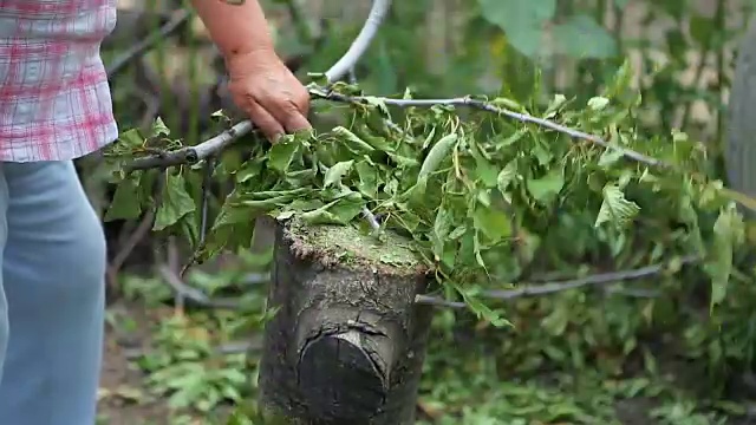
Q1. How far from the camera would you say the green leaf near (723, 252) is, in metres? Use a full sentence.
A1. In camera coordinates, the green leaf near (723, 252) has a depth of 1.871 m.

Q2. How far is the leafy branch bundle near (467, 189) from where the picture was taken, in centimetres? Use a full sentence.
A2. The camera is separated from the leafy branch bundle near (467, 189) by 178.7 cm.

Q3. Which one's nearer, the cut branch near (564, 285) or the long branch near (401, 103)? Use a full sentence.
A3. Of the two, the cut branch near (564, 285) and the long branch near (401, 103), the one nearest the camera is the long branch.

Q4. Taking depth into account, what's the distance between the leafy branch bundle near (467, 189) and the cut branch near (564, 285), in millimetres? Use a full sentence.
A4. Taking depth into account, the leafy branch bundle near (467, 189) and the cut branch near (564, 285) are 874 mm apart.

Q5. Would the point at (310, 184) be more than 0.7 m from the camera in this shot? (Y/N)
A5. Y

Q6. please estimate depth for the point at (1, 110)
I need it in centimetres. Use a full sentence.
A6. Along the camera's viewing axis, the point at (1, 110) is 171.5 cm out.

